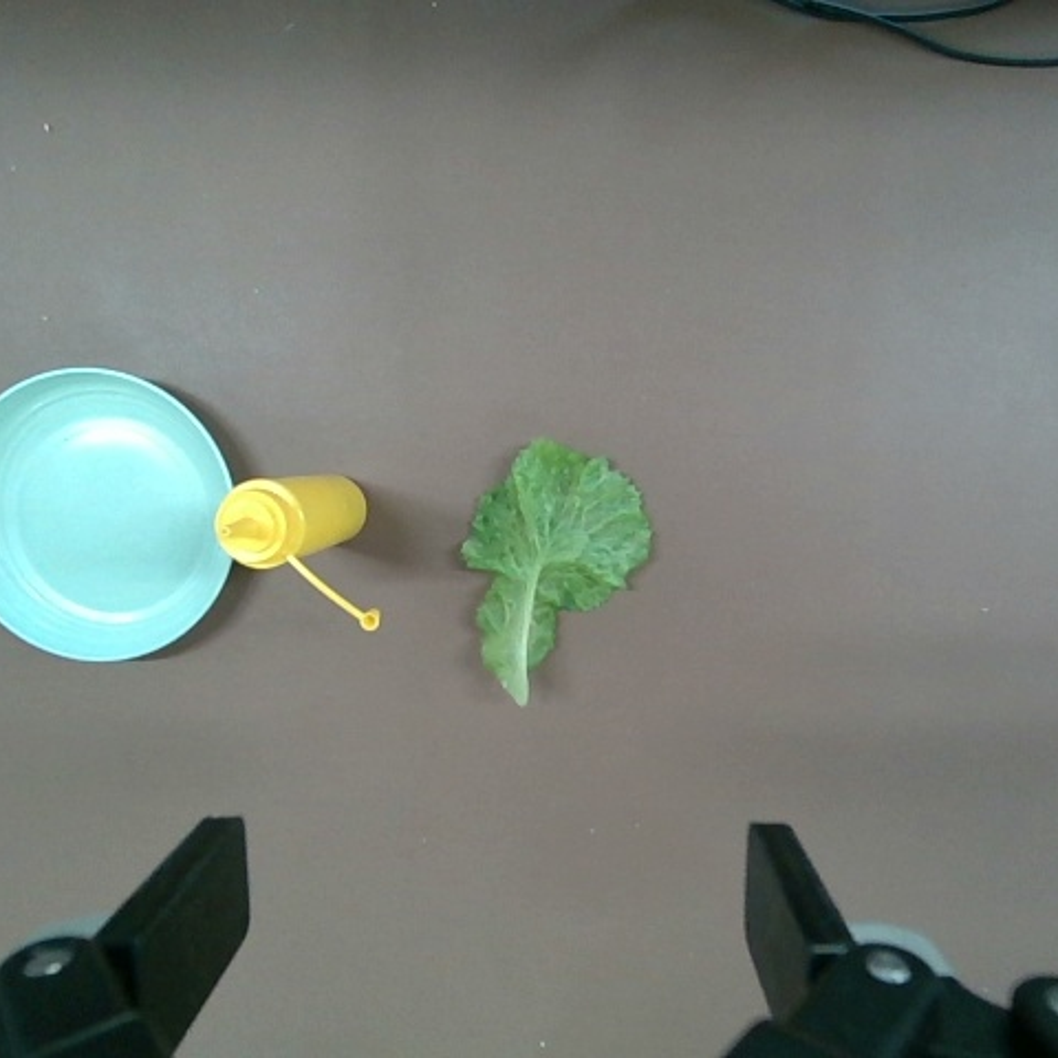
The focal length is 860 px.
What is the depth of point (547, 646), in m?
0.587
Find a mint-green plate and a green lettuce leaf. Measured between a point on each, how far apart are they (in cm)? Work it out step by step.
Mint-green plate: at (87, 483), depth ≈ 58.7 cm
Green lettuce leaf: at (563, 534), depth ≈ 57.1 cm
Offset in the image plane ≈ 33.1 cm
Depth offset = 58.7 − 57.1 = 1.6 cm
Distance = √(offset in the image plane² + depth offset²) = √(33.1² + 1.6²) = 33.1 cm
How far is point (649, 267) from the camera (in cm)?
56.9
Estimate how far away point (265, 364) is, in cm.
58.2
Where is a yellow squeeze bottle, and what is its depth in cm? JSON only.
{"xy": [274, 523], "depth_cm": 44.0}
